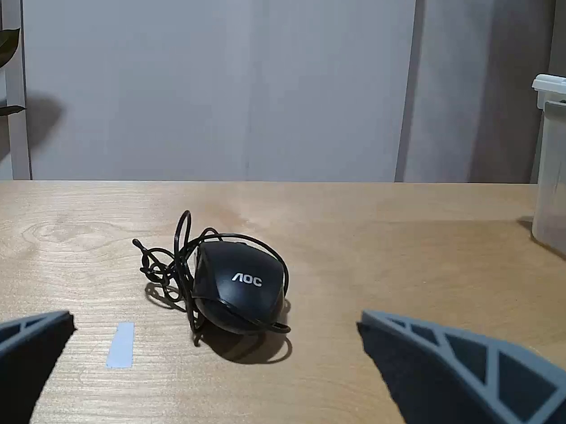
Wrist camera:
camera depth of the black mouse: 10 inches.
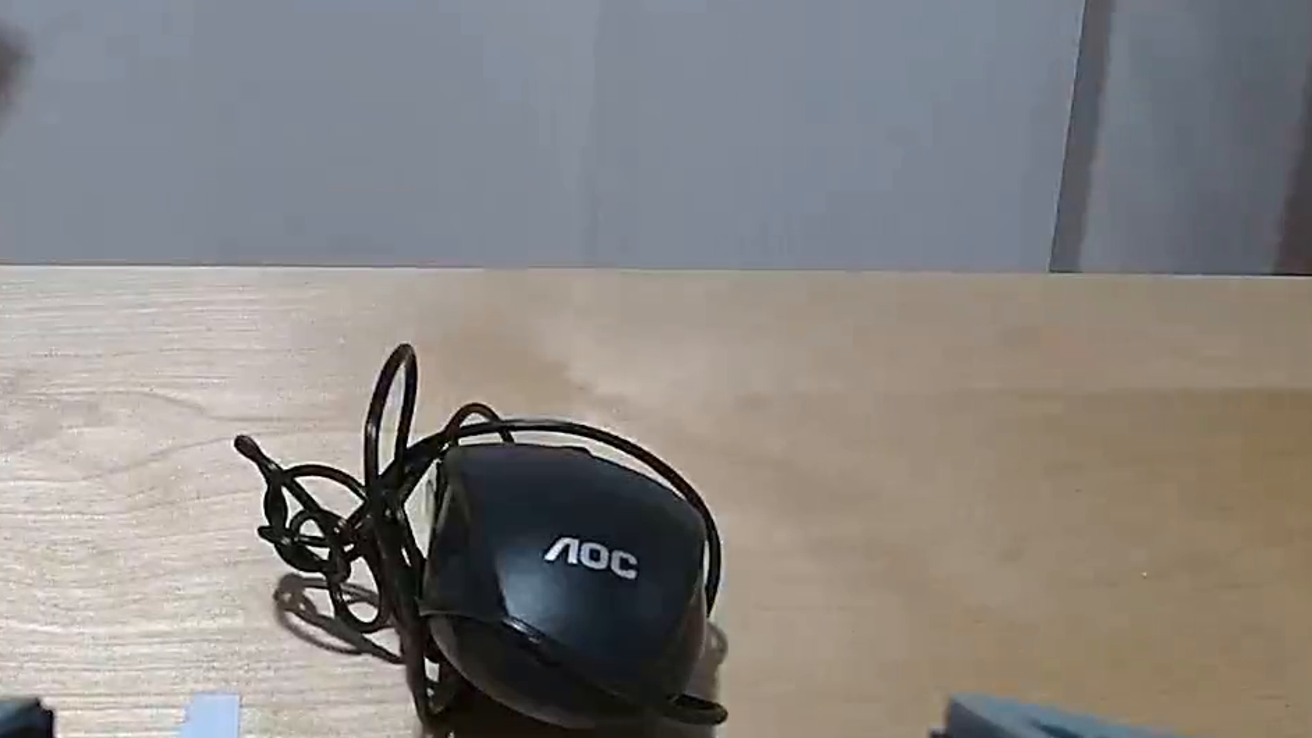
camera depth of the mouse at (568, 571): 10 inches.
